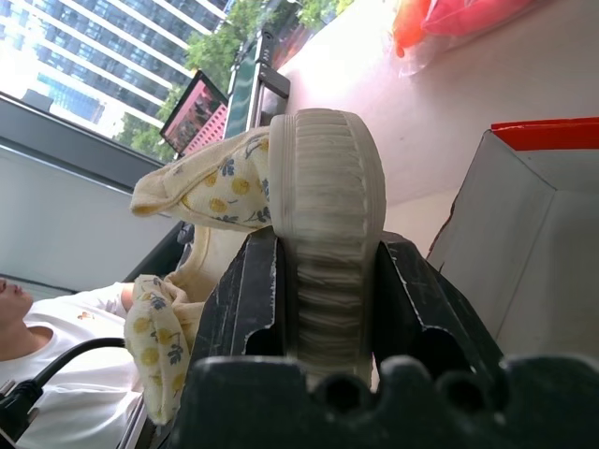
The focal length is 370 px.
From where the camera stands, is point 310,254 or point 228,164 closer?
point 310,254

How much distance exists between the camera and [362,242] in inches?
3.01

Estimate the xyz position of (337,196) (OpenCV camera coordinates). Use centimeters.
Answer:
(0.9, -0.6, 7.7)

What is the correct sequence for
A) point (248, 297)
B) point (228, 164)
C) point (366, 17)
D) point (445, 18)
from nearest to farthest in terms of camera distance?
point (248, 297) → point (228, 164) → point (445, 18) → point (366, 17)

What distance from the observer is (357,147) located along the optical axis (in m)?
0.084

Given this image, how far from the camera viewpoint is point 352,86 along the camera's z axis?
1.543 ft

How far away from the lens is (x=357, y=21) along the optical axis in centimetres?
54.4

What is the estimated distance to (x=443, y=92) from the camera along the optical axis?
332 millimetres

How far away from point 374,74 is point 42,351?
91.8cm

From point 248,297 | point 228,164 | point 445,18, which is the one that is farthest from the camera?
point 445,18

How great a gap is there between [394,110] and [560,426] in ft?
1.191

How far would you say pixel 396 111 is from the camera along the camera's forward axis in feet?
1.226

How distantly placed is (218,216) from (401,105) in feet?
1.036

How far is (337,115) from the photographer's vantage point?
93mm

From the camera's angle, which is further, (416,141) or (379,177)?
(416,141)

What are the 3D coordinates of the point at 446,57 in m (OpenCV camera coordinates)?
(0.142, -0.155, 0.342)

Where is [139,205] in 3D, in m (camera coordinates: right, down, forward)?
(-0.049, -0.006, 0.116)

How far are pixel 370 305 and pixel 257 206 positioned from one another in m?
0.042

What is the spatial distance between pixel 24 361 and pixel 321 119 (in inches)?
39.14

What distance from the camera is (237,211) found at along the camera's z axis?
10.6cm

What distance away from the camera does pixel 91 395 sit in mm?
796

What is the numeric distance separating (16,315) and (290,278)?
3.298ft

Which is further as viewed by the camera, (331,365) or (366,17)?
(366,17)
